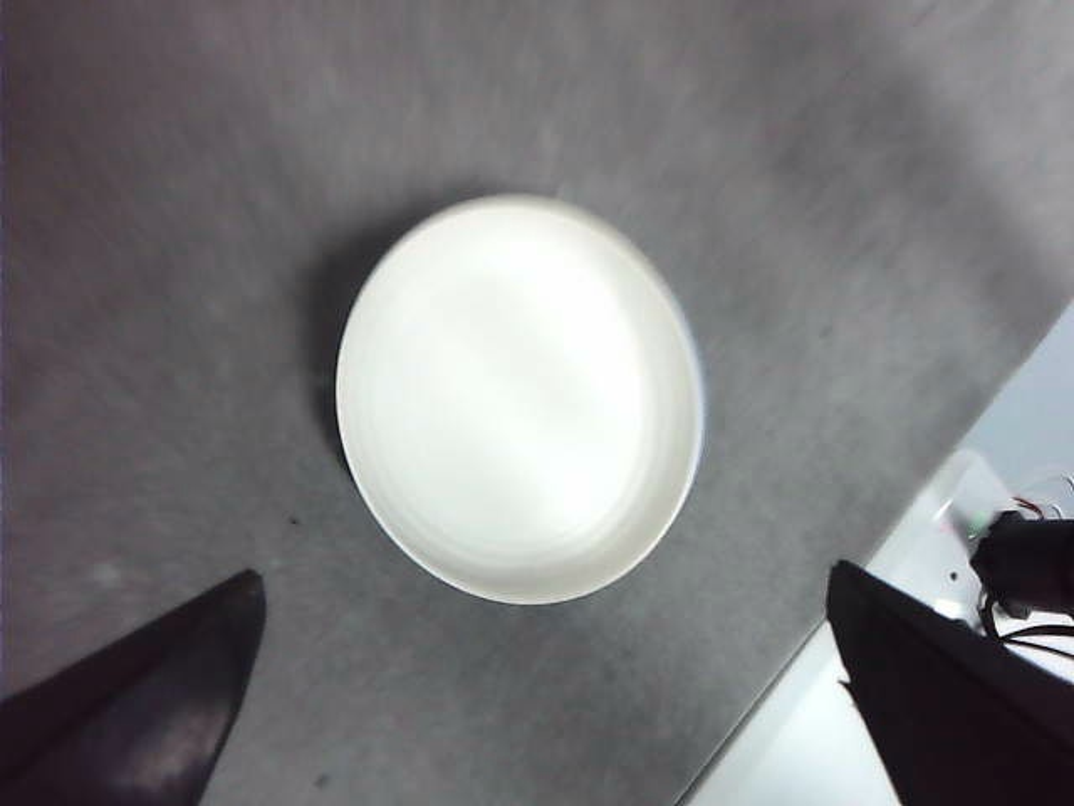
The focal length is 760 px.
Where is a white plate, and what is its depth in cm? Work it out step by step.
Pixel: (522, 398)
Opposite edges: (428, 218), (611, 583)
Size in pixels = sqrt((611 - 428)^2 + (583 - 218)^2) = 408 px
True size ≈ 20.9 cm
Depth = focal length * true size / size in pixels = 760 * 20.9 / 408 = 38.9 cm
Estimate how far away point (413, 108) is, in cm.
41.3
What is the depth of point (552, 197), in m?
0.441
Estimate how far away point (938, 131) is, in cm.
55.9
